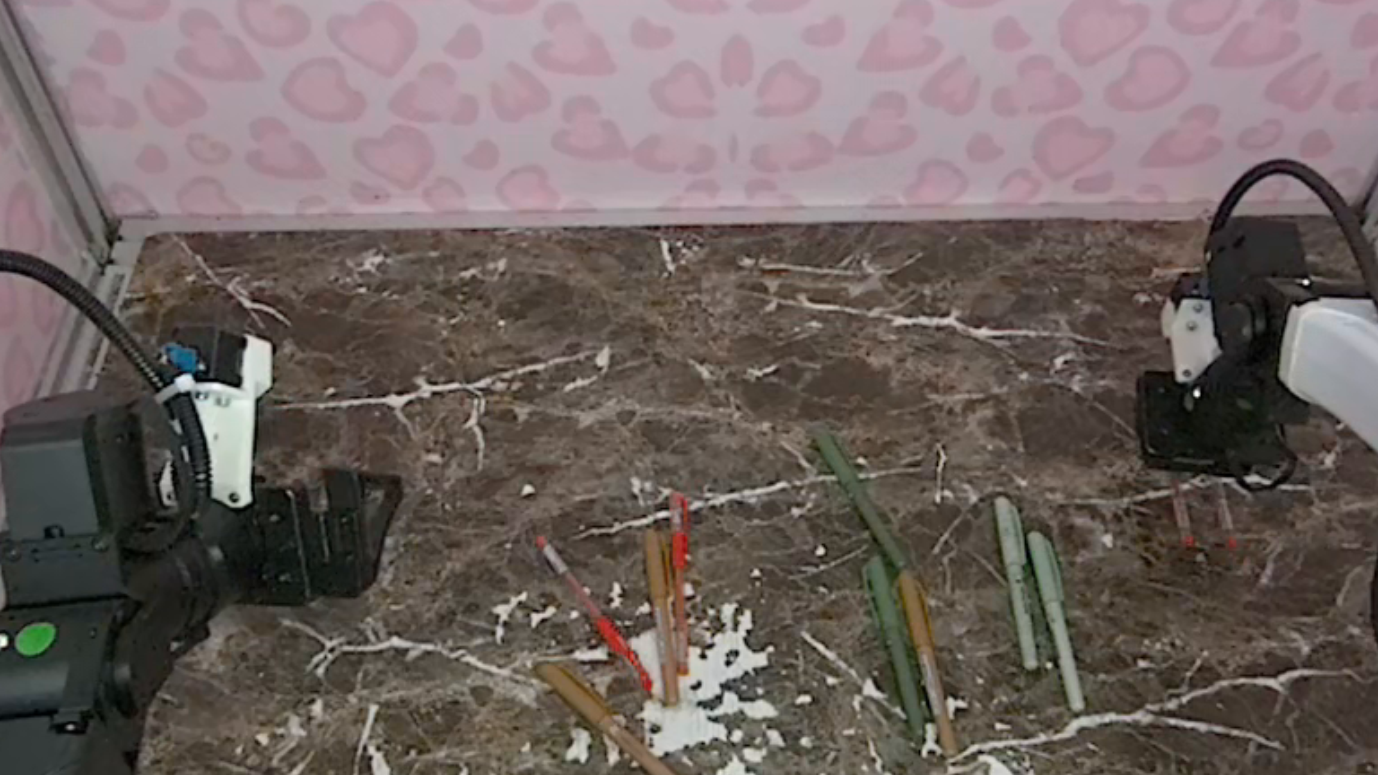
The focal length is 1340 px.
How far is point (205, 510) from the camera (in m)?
0.675
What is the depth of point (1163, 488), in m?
1.046
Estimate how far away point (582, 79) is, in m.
1.151
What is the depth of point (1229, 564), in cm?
100.2
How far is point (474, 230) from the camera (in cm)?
122.8
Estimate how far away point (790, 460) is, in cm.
106.8
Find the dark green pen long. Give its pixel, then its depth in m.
(820, 433), 1.071 m
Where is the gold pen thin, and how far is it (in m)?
(914, 587), 0.984 m
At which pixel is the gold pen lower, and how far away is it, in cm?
(555, 671), 94.4 cm
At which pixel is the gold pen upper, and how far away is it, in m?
(659, 551), 1.002 m
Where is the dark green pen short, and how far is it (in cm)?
(883, 596), 97.7 cm
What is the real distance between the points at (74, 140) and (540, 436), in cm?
50.4
